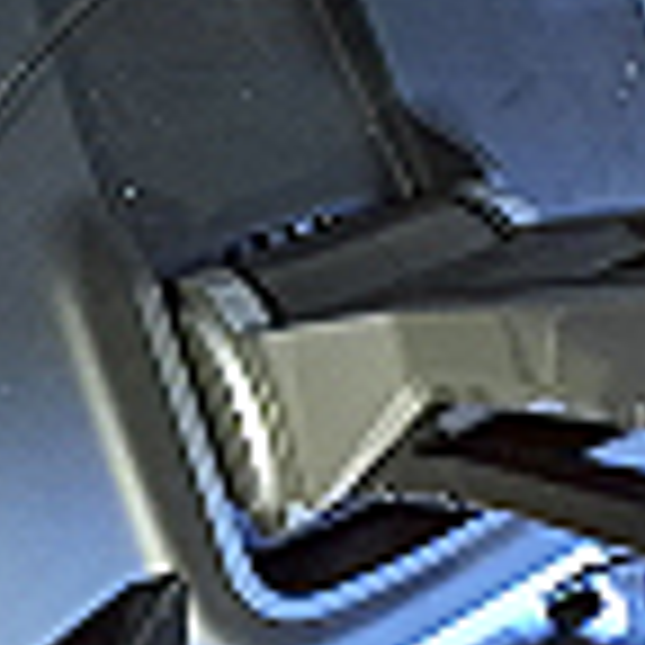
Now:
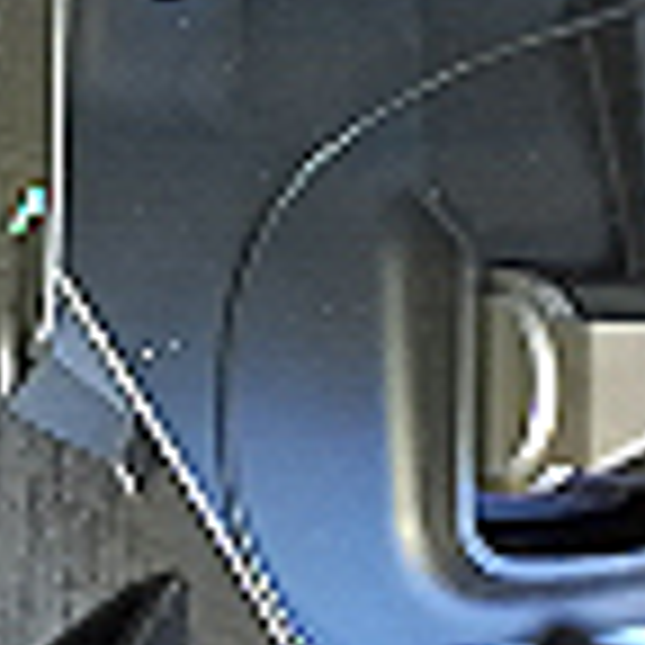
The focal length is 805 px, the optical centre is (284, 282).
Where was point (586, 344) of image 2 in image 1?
[270, 361]
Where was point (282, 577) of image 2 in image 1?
out of view
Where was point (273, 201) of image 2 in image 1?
out of view
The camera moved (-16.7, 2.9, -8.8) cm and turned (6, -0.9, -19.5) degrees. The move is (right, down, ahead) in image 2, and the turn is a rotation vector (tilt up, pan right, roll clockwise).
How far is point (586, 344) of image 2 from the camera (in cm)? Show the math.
Match in image 1: (270, 361)
Lens distortion: small
Corrected for the turn = (270, 361) rotated by (-6, 0.9, 19.5) degrees = (242, 438)
Shift in x = 242 - 586 = -344 px
Pixels from centre = 242 - 284 = -42 px
Depth = (focal length × move right - pixels from centre × move ahead) / shift = (805 × (-16.7) - (-42) × (-8.8)) / (-344) = (-13443.5 - 369.6) / (-344) = -13813.1 / (-344) = 40.2 cm
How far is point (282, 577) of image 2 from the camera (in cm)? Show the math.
Match in image 1: out of view, so can't triangulate
Depth by eye ≈ 43.1 cm
